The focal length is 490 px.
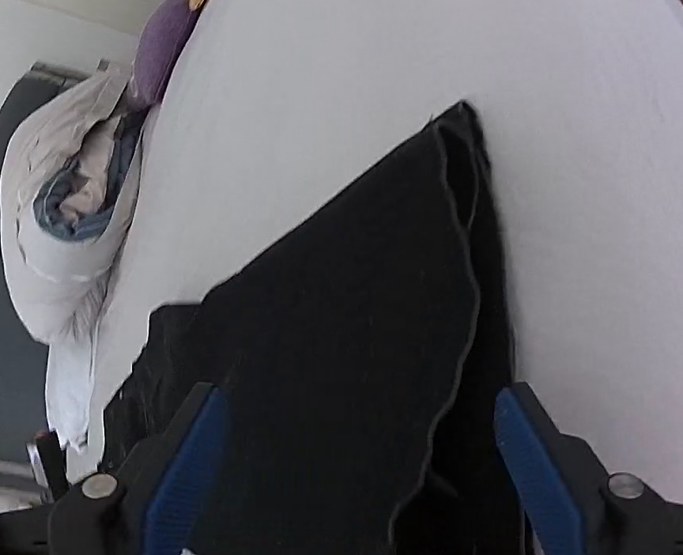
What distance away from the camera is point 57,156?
1114 millimetres

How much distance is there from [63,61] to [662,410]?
2848 mm

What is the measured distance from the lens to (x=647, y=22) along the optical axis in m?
0.14

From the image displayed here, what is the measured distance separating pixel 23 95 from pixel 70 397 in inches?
60.66

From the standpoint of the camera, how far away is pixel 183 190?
63.6 cm

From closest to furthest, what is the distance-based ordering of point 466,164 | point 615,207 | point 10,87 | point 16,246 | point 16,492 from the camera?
1. point 615,207
2. point 466,164
3. point 16,246
4. point 16,492
5. point 10,87

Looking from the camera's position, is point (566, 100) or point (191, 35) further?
point (191, 35)

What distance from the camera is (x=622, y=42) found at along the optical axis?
0.15 m

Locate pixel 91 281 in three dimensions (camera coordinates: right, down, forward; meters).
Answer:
(-0.652, 0.016, 1.138)

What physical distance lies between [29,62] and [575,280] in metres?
2.80

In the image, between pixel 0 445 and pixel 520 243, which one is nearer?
pixel 520 243

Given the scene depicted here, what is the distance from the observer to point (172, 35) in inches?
42.98

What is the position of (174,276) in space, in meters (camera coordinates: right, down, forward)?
(-0.209, 0.000, 0.578)

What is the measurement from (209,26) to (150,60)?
0.35 meters

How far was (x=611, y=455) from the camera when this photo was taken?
0.414ft

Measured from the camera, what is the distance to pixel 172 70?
3.721ft

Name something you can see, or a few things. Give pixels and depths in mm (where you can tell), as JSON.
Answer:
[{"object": "purple cushion", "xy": [164, 46], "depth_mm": 1099}, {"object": "white bed", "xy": [436, 46], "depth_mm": 239}, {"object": "rumpled white duvet", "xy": [40, 277], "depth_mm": 1042}, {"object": "black pants", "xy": [357, 386]}]

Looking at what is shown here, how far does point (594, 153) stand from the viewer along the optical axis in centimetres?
15.4
